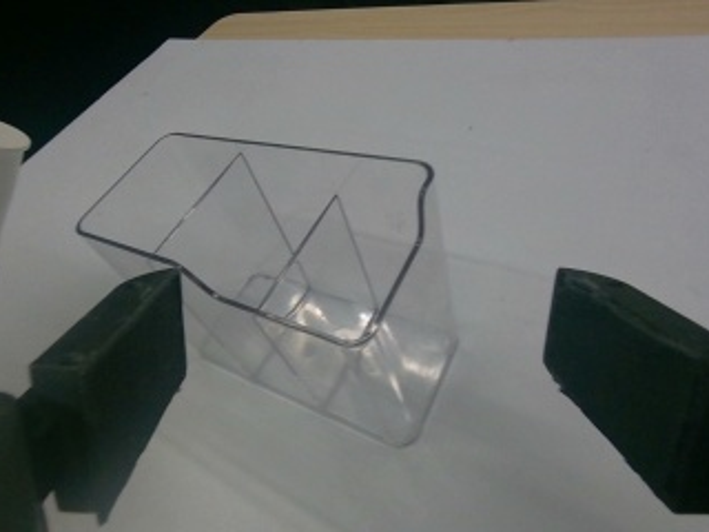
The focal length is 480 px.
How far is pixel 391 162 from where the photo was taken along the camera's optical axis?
0.17 meters

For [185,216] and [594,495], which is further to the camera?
[185,216]

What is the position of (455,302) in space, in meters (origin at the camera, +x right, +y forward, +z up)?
(0.049, 0.239, -0.018)

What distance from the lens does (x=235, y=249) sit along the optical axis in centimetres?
23.7

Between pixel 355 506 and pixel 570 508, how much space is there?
7.8 cm

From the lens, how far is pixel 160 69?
52.8 centimetres

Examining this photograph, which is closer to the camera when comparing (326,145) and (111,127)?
(326,145)

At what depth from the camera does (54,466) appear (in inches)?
2.46

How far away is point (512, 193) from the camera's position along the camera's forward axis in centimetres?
27.4

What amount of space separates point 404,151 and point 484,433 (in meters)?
0.19

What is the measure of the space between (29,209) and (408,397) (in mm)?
400

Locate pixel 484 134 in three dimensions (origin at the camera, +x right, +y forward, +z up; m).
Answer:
(0.082, 0.312, 0.084)

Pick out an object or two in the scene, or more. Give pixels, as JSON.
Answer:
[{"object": "organizer", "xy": [295, 275]}]

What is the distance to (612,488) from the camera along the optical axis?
0.578ft

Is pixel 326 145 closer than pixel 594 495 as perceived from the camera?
No

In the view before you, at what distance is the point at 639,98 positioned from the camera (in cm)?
29.5

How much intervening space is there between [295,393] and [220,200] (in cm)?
9.3

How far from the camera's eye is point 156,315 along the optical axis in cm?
8.1
